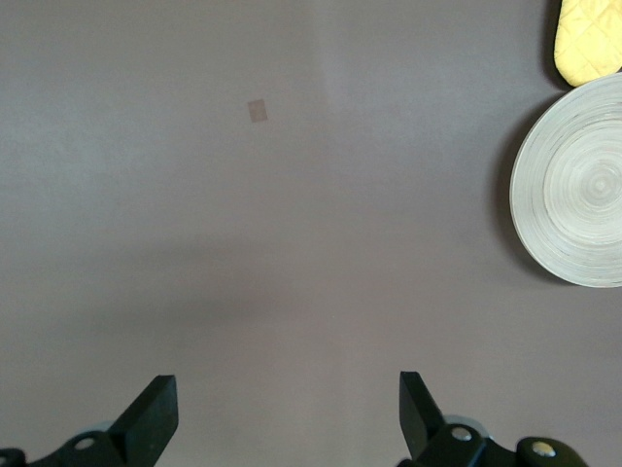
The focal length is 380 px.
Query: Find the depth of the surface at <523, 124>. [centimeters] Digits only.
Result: 54.4
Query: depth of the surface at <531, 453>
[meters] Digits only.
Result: 0.093
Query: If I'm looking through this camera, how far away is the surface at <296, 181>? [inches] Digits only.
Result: 21.9
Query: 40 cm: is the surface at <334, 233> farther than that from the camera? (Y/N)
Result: Y
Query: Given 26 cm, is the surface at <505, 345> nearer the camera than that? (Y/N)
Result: N
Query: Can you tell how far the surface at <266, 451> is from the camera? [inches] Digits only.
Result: 25.0
